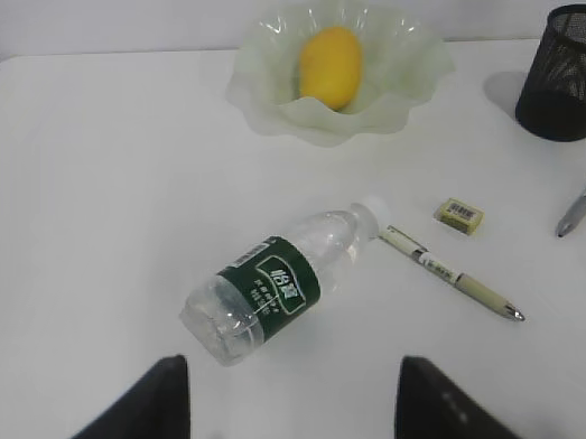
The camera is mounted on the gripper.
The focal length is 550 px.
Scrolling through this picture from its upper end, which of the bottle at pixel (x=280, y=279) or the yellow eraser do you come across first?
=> the yellow eraser
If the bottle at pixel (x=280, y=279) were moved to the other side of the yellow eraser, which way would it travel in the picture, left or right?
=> right
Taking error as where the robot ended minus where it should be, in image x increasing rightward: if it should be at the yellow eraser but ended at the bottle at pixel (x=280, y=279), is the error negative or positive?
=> negative
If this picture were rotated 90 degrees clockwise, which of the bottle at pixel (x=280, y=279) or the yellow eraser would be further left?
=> the bottle
